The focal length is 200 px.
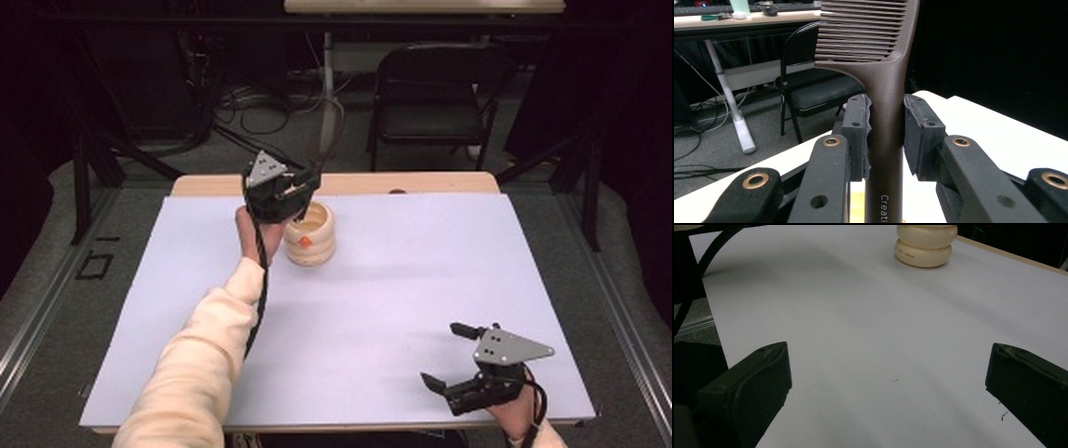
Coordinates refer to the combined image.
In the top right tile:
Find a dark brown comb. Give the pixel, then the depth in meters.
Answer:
(883, 60), 0.102 meters

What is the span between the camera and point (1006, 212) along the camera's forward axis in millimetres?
46

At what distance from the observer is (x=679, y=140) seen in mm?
1292

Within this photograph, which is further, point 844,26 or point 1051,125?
point 1051,125

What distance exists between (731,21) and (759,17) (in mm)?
127

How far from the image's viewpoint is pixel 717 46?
4.689 ft

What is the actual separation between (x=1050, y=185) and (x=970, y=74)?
1188mm

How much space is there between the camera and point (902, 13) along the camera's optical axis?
0.102 meters

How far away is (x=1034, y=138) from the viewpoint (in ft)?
1.319

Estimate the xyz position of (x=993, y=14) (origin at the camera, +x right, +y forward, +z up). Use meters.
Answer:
(0.571, 0.936, 0.455)

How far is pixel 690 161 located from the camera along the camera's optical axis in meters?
1.155

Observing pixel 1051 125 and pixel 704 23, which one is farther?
pixel 1051 125

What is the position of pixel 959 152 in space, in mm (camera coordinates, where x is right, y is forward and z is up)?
(30, 68, -14)

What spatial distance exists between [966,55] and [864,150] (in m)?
1.194

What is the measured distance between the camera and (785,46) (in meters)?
0.731

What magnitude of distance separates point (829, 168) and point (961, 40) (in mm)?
1237

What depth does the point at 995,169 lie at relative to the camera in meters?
0.060

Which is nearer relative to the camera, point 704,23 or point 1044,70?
point 704,23
